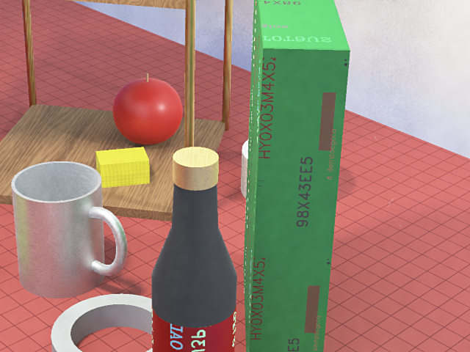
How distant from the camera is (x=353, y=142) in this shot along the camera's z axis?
1210 millimetres

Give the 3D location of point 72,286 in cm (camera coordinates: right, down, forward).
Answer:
(-14.8, 10.1, 89.6)

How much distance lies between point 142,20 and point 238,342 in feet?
3.065

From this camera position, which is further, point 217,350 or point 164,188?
point 164,188

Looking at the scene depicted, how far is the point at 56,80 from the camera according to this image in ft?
4.458

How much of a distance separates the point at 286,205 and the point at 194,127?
511 millimetres

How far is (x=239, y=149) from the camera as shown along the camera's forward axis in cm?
118.4

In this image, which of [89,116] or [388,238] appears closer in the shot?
[388,238]

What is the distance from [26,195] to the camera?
0.914 m

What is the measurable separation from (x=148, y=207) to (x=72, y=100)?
0.324 metres

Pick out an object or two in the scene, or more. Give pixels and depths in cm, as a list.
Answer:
- bottle (194, 265): 66.1 cm
- mug (63, 229): 86.6 cm

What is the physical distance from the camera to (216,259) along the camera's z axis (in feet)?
2.186

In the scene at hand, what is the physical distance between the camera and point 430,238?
3.322 ft

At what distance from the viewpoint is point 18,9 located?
5.333ft

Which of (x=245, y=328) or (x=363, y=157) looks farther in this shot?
(x=363, y=157)

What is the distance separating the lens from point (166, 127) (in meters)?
1.131

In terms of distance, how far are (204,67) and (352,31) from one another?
0.221m

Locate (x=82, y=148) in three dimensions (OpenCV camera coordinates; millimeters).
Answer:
(-178, -32, 1149)
